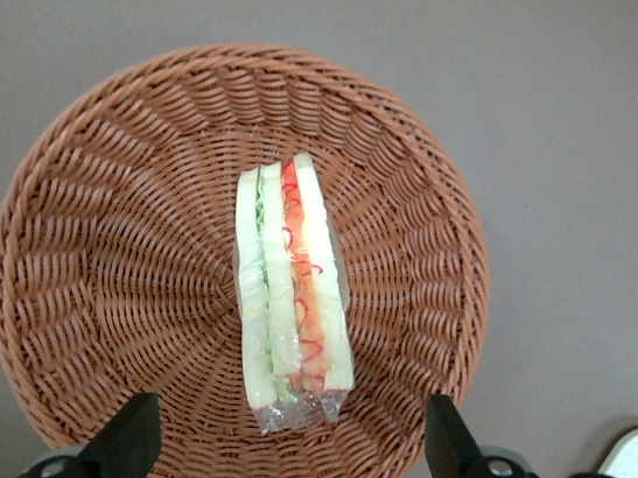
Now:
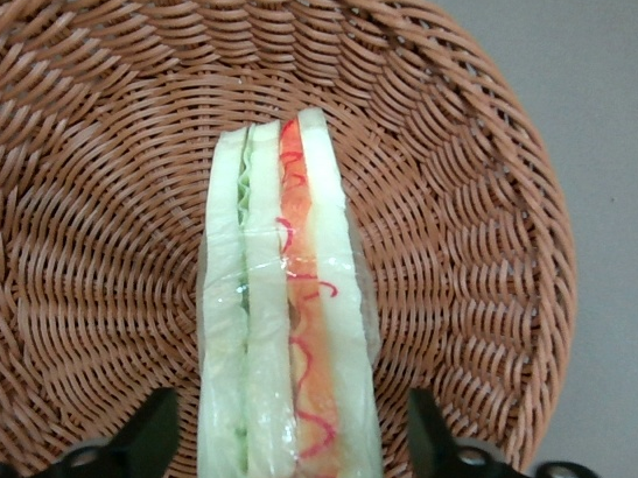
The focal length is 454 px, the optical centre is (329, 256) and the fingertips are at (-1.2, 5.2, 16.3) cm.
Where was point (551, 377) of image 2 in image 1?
[476, 330]
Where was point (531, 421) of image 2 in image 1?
[464, 362]
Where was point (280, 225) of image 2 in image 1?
[285, 231]
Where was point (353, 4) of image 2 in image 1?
[326, 87]
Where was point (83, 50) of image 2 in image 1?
[146, 121]
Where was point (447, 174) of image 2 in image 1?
[399, 193]
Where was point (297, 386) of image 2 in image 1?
[300, 325]
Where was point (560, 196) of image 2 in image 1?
[472, 205]
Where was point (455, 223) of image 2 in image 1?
[408, 227]
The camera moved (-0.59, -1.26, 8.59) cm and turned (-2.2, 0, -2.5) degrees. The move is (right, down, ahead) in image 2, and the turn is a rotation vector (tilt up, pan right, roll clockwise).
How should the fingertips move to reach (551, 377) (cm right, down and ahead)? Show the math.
In image 1: (476, 330)
Lens distortion: small
Corrected for the turn = (476, 330) rotated by (2.2, 0, 2.5) degrees = (472, 319)
Shift in x = 472 − 551 = -79 px
Pixels from centre = 472 − 329 = 143 px
Depth = (focal length × move right − pixels from centre × move ahead) ÷ shift = (454 × (-0.59) − 143 × 8.59) ÷ (-79) = (-267.86 − 1228.37) ÷ (-79) = -1496.23 ÷ (-79) = 18.9 cm
Right of the camera = (x − centre x) × depth ÷ focal length = (551 − 329) × 18.9 ÷ 454 = 9.2 cm
Down from the camera = (y − centre y) × depth ÷ focal length = (377 − 256) × 18.9 ÷ 454 = 5.0 cm
Offset = (right, down, depth) − fingertips = (9.2, 5.0, 18.9) − (-1.2, 5.2, 16.3) = (10.4, -0.2, 2.6) cm
Would the fingertips close on that exact spot? no
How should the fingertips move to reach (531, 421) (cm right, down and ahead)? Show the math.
In image 1: (464, 362)
Lens distortion: small
Corrected for the turn = (464, 362) rotated by (2.2, 0, 2.5) degrees = (459, 349)
Shift in x = 459 − 531 = -72 px
Pixels from centre = 459 − 329 = 130 px
Depth = (focal length × move right − pixels from centre × move ahead) ÷ shift = (454 × (-0.59) − 130 × 8.59) ÷ (-72) = (-267.86 − 1116.7) ÷ (-72) = -1384.56 ÷ (-72) = 19.2 cm
Right of the camera = (x − centre x) × depth ÷ focal length = (531 − 329) × 19.2 ÷ 454 = 8.5 cm
Down from the camera = (y − centre y) × depth ÷ focal length = (421 − 256) × 19.2 ÷ 454 = 7.0 cm
Offset = (right, down, depth) − fingertips = (8.5, 7.0, 19.2) − (-1.2, 5.2, 16.3) = (9.7, 1.8, 2.9) cm
Would the fingertips close on that exact spot? no
